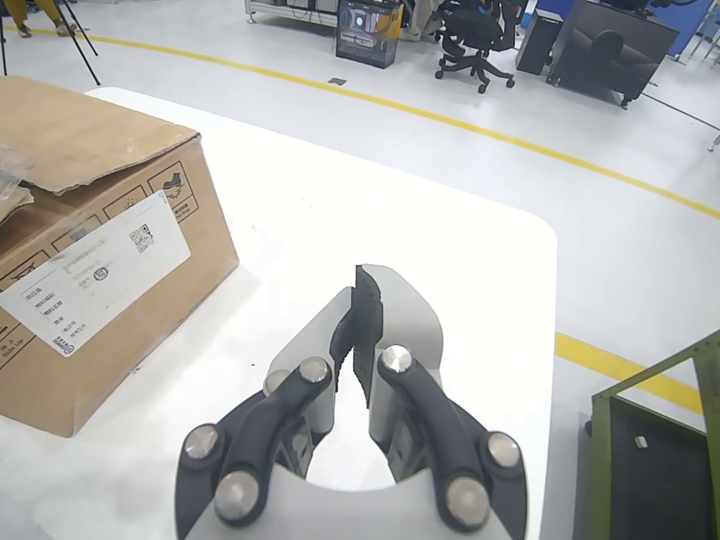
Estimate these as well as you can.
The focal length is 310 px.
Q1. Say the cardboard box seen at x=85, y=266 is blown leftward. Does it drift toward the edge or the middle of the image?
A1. the edge

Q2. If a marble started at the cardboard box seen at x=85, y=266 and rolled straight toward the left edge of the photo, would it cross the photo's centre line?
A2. no

